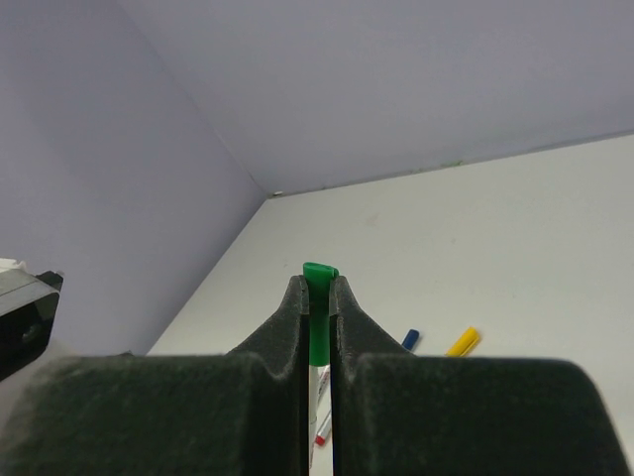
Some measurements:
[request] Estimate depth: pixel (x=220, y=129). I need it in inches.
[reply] 35.5
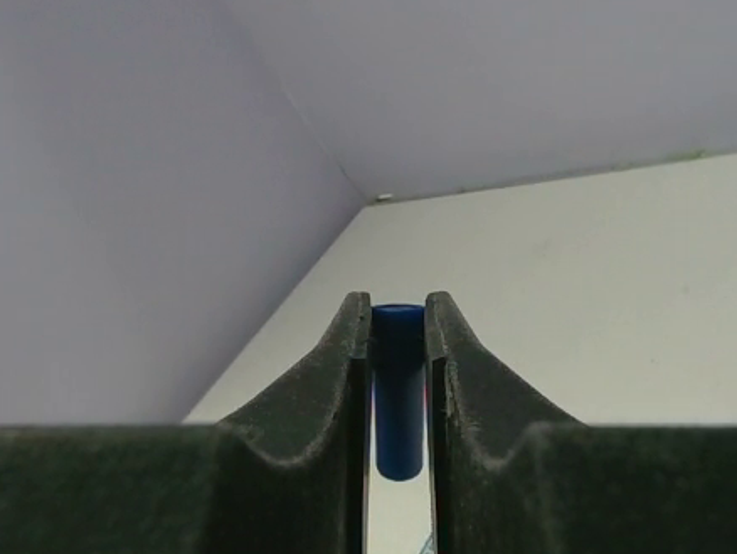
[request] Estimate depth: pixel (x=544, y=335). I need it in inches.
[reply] 21.4
